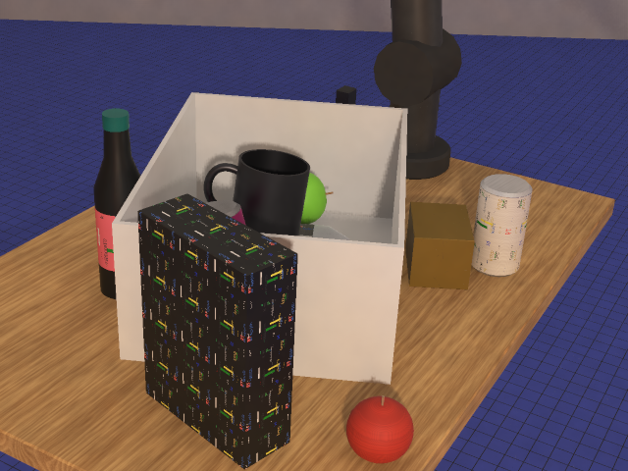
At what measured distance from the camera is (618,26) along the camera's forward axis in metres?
4.712

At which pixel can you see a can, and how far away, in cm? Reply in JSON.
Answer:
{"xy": [500, 225], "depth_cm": 122.9}

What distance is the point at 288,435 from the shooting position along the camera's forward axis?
954 mm

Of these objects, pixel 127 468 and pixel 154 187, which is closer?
pixel 127 468

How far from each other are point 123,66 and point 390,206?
9.500 ft

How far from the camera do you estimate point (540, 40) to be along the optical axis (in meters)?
4.664

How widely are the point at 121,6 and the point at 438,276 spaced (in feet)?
12.108

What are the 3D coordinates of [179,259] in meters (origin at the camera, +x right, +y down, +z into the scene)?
(-0.124, 0.022, 0.891)

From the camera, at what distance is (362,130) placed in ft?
4.390

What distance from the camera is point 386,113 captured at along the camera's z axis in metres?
1.323

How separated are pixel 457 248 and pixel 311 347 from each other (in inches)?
10.60

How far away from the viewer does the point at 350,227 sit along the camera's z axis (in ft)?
4.489

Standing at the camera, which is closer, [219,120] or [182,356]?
[182,356]

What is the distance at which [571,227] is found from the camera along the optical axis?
140.6 cm

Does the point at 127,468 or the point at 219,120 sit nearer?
the point at 127,468

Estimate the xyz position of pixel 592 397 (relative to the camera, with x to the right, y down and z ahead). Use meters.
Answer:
(0.628, 0.367, 2.180)

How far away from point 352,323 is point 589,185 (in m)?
2.358

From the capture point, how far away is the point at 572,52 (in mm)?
4517

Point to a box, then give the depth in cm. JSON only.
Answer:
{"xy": [218, 326], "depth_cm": 87.8}
